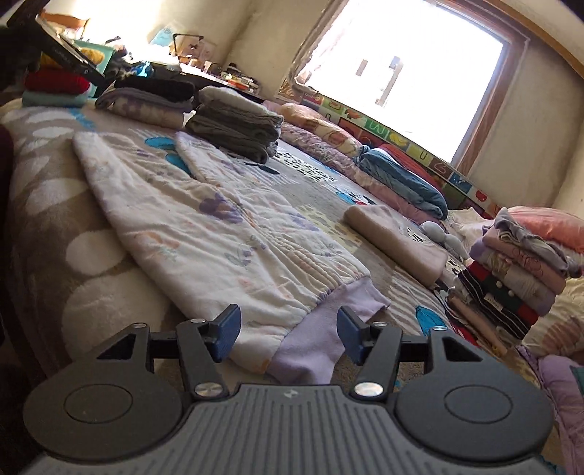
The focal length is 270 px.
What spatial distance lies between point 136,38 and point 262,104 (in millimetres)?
993

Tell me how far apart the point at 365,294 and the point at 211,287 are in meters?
0.174

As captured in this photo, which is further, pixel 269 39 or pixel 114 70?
pixel 269 39

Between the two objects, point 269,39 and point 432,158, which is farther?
point 269,39

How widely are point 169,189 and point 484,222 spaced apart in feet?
5.070

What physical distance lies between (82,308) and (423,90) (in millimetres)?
2120

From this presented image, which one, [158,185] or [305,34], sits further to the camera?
[305,34]

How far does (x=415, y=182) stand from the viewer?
1262 millimetres

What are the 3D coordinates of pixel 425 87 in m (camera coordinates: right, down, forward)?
(0.975, -1.140, 1.523)

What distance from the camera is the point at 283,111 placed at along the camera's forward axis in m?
1.504

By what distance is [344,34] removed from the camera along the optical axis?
60.36 inches

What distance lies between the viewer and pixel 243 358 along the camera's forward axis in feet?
0.526

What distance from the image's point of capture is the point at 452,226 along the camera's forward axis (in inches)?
46.97

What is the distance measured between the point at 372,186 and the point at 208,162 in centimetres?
102.8

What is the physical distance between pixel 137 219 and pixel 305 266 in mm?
167

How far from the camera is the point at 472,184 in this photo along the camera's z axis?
1442mm

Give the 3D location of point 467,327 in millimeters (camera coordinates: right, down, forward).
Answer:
(332, 150, 409)

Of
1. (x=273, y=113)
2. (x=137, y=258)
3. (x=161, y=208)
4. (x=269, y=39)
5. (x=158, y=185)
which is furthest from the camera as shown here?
(x=269, y=39)

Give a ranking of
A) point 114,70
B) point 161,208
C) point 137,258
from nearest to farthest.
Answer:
point 137,258, point 161,208, point 114,70

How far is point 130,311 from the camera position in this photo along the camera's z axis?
0.165 metres

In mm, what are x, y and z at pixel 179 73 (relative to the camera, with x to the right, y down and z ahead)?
(-598, -939, 1176)

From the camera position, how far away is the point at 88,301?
6.06 inches

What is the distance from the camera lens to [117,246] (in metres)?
0.205
